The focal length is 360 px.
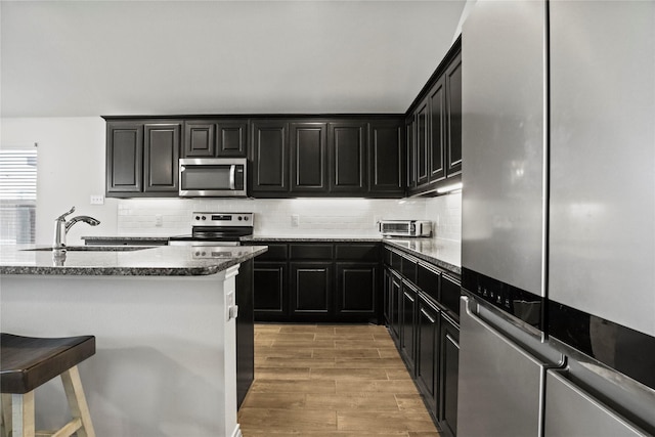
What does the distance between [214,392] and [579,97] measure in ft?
5.49

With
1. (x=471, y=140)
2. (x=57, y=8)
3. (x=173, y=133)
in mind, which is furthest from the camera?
(x=173, y=133)

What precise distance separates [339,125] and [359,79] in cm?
64

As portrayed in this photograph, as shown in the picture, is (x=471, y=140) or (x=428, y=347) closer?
(x=471, y=140)

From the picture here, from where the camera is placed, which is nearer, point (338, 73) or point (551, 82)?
point (551, 82)

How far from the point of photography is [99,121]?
15.3 feet

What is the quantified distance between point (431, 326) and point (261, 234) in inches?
116

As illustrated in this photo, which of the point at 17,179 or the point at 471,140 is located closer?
the point at 471,140

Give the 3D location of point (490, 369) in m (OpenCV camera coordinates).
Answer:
(0.48, 0.45, 1.06)

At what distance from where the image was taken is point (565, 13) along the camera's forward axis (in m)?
0.73

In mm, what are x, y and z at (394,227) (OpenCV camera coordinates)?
(733, 101, 3941)

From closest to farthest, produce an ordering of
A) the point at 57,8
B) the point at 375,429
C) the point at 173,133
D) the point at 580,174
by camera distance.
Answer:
the point at 580,174, the point at 375,429, the point at 57,8, the point at 173,133

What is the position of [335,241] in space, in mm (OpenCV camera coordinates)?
(85, 248, 3973)

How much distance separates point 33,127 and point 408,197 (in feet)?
15.9

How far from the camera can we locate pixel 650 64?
54 cm

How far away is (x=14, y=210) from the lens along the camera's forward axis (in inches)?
185

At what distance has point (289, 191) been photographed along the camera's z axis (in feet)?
14.0

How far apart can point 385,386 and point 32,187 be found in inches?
198

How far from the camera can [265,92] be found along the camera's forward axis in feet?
13.1

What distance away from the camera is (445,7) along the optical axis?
3018mm

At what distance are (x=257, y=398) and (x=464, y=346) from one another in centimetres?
152

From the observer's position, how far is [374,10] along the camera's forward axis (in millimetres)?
3059

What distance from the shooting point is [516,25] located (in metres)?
0.93
